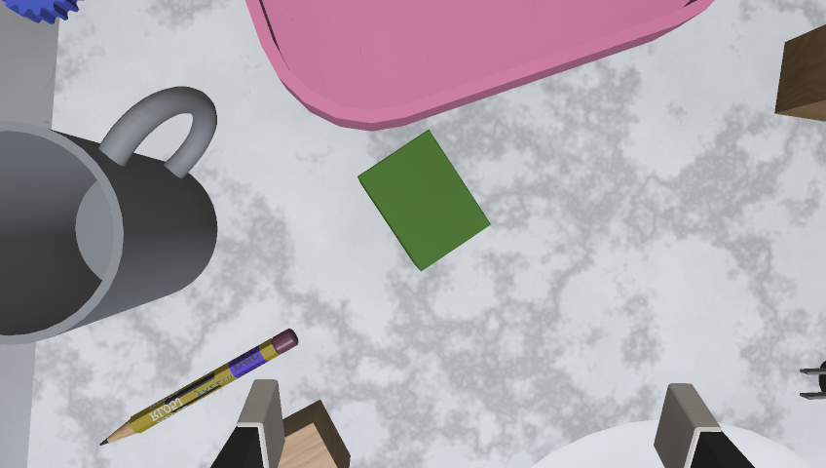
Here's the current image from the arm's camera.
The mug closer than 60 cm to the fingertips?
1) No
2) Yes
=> 2
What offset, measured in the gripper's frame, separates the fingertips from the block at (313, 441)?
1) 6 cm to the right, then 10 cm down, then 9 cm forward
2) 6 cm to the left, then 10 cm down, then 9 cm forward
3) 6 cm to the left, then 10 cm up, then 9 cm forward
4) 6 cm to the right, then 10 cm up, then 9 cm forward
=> 2
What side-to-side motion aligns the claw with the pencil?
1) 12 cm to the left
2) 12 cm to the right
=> 1
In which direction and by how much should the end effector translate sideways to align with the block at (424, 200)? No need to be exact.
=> 1 cm to the left
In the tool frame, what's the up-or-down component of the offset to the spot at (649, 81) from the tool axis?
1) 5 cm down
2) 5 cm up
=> 2
